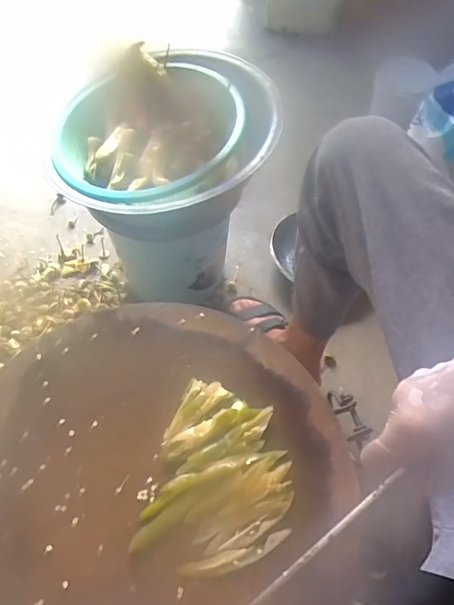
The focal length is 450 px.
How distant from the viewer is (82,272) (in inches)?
36.49

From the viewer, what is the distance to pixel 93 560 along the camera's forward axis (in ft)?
1.138

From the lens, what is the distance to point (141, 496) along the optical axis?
36.9 cm

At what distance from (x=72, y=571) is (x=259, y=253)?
0.787 meters

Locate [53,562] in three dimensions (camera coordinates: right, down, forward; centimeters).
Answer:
(-13.5, 20.1, 34.5)

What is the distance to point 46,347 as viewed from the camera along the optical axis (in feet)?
1.428

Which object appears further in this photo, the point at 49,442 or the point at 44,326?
the point at 44,326

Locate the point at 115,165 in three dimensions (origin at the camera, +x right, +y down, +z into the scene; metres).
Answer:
(-0.163, -0.199, 0.651)

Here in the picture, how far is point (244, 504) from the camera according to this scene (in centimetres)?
35.7

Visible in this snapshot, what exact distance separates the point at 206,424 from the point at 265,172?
2.339 feet

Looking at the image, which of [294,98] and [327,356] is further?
[294,98]

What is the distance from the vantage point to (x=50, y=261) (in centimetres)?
93.5

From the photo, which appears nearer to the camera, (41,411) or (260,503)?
(260,503)

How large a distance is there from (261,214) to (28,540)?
80.2 cm

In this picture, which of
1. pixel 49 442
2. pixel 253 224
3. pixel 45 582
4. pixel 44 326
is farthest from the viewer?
pixel 253 224

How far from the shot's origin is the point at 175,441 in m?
0.379

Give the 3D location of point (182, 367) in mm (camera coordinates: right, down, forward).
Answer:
(-43, 63, 430)

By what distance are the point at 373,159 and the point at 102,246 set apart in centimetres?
64.7

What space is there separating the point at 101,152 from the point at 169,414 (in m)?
0.425

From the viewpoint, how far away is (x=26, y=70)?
1608 mm

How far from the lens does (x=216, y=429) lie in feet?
1.234

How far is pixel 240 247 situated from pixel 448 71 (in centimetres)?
81.5

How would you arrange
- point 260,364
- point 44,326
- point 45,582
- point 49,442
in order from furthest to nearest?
point 44,326 → point 260,364 → point 49,442 → point 45,582
